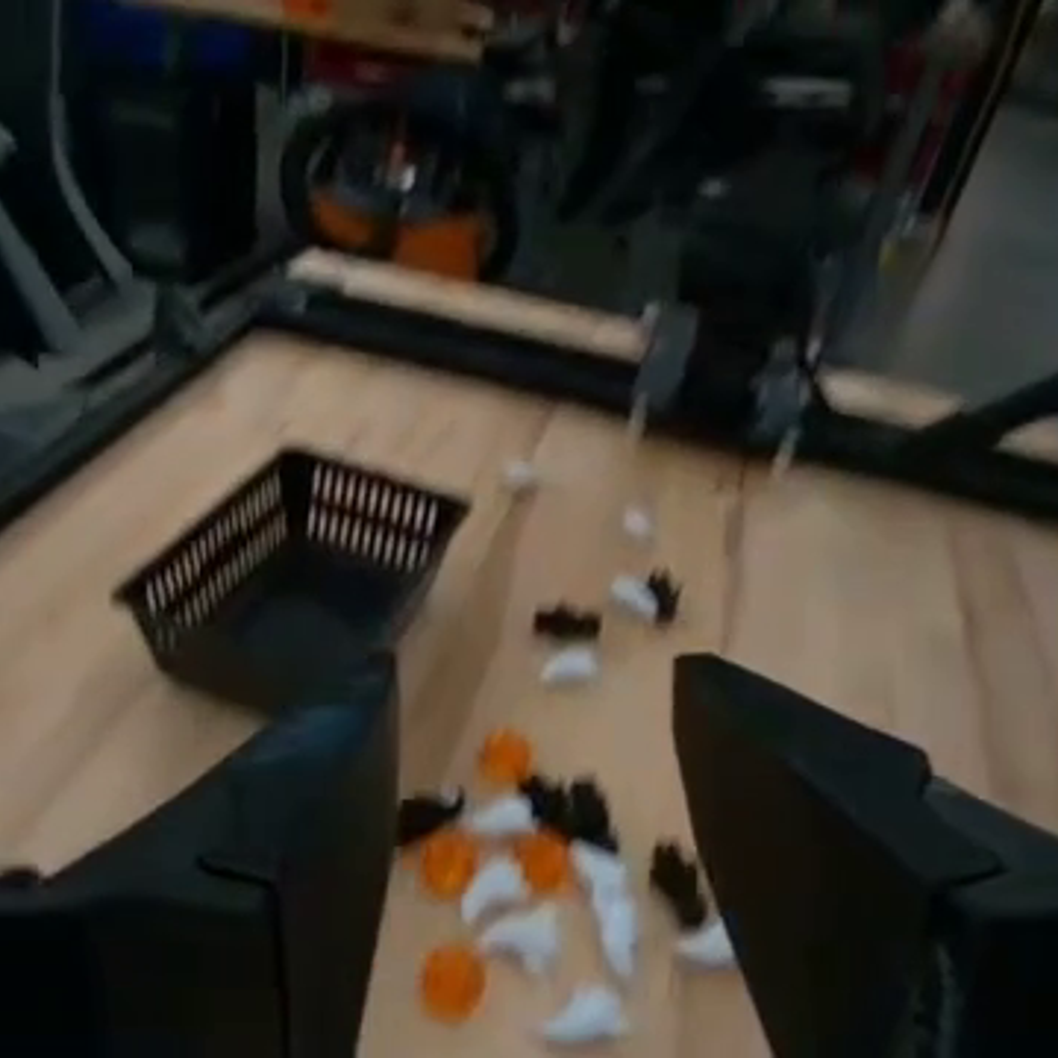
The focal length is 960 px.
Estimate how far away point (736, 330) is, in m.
0.674
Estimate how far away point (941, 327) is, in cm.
312.7
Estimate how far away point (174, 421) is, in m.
0.642
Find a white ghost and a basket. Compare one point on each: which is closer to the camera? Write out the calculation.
White ghost: at (524, 938), depth ~ 35.5 cm
Basket: at (280, 592), depth ~ 50.7 cm
Compare the depths: 35.5 < 50.7
Answer: white ghost
